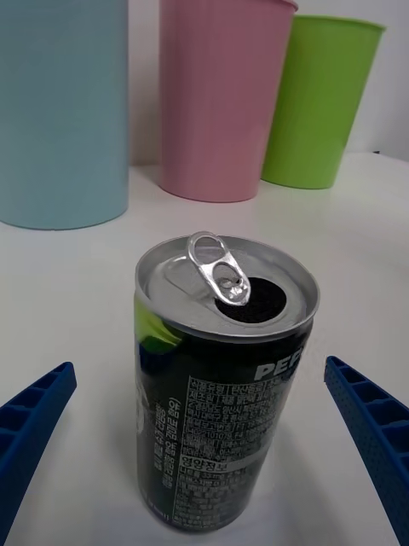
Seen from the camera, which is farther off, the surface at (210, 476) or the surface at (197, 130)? The surface at (197, 130)
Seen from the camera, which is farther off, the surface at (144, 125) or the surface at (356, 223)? The surface at (144, 125)
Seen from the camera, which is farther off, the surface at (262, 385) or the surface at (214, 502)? The surface at (214, 502)
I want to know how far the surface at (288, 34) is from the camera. Around 378 millimetres
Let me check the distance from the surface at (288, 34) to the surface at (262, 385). Around 428 millimetres
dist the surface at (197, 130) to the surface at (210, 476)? Around 384 millimetres
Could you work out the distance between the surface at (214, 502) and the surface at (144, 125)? Around 546 millimetres
